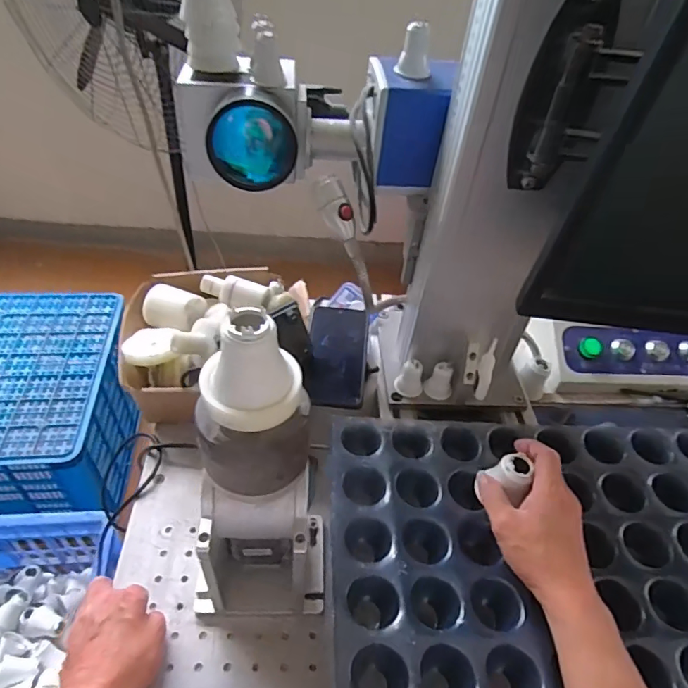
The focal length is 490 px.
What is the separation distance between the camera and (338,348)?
1.994 ft

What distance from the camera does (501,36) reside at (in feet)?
1.21

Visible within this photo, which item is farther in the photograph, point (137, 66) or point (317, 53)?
point (137, 66)

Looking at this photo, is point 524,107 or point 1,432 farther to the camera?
point 1,432

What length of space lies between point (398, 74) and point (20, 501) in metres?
1.28

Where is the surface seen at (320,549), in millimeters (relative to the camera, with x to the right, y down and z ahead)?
(-24, 207, 490)

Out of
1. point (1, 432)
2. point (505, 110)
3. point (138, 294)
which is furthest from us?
point (1, 432)

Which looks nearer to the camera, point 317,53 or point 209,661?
point 209,661

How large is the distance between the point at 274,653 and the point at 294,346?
30.5cm

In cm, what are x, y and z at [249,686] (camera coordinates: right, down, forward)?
(-8.1, 29.4, 41.2)

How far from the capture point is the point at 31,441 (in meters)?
1.10

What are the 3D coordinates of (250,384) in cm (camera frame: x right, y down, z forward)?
(-5.5, 2.4, 28.9)

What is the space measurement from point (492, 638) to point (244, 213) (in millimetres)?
1556

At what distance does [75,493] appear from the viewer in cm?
120.9

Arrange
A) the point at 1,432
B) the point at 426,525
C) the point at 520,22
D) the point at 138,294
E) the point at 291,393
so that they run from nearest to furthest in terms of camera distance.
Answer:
1. the point at 291,393
2. the point at 520,22
3. the point at 426,525
4. the point at 138,294
5. the point at 1,432

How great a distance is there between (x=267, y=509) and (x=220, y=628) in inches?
6.48

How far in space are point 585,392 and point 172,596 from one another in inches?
23.10

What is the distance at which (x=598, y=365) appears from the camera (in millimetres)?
696

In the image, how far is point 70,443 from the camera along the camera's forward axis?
111.9cm

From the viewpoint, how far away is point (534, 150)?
1.354 ft

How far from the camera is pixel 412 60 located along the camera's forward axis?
1.555ft

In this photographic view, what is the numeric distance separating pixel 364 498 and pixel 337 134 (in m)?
0.38

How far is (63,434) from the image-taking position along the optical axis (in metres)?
1.13
